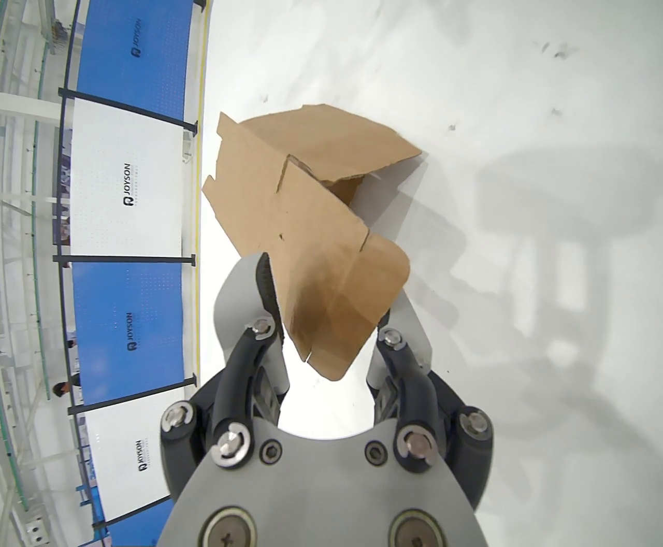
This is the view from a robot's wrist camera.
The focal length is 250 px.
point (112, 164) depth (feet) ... 6.8
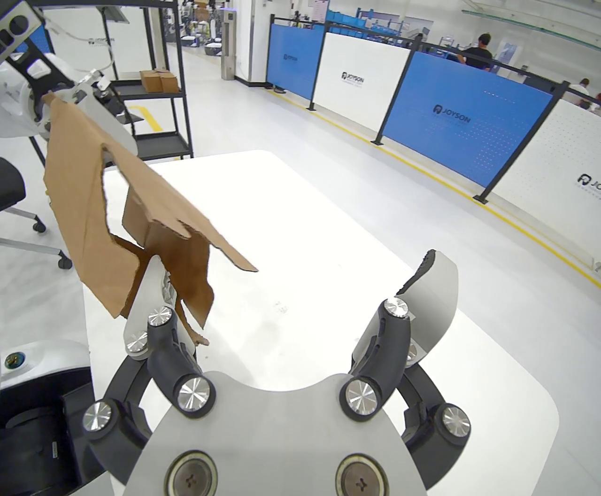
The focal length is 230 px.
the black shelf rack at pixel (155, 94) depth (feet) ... 4.2
